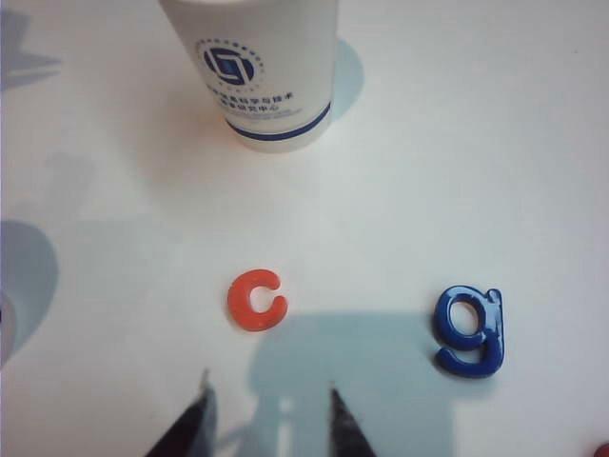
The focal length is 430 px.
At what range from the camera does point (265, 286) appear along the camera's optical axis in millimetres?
173

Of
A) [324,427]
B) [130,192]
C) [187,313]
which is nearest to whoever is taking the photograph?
[324,427]

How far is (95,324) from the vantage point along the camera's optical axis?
0.174m

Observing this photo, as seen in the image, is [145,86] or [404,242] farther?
[145,86]

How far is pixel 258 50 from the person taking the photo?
146mm

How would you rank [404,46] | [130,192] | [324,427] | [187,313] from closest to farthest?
[324,427]
[187,313]
[130,192]
[404,46]

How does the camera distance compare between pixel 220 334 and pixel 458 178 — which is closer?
pixel 220 334

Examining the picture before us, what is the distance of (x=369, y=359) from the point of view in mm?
157

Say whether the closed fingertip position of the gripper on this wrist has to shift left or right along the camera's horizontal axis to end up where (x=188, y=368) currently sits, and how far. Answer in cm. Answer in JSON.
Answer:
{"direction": "left", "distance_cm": 3.6}

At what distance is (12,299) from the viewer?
7.21 inches

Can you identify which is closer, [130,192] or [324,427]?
[324,427]

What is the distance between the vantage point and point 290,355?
16.1cm

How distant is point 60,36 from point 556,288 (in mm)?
299

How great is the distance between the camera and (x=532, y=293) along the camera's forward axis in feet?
0.534

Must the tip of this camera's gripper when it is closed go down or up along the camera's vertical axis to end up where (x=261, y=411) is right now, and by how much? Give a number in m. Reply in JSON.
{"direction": "down", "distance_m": 0.028}

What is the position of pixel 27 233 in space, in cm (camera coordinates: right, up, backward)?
(-12.9, -0.3, -19.8)

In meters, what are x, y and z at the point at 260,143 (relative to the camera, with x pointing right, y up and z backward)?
(-0.023, 0.039, -0.200)

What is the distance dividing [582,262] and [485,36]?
0.130 metres

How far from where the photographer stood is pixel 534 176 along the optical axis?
0.612 ft

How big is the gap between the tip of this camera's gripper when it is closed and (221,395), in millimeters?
69

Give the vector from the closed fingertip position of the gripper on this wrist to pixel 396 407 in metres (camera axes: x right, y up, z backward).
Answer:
(0.039, -0.025, -0.053)

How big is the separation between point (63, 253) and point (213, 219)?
0.221 ft

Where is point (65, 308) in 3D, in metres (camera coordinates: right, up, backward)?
(-0.101, -0.034, -0.179)

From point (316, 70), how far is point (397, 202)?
64 mm

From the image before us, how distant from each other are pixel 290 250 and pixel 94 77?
0.159m

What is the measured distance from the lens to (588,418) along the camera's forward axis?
14.2 centimetres

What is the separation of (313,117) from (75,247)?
120mm
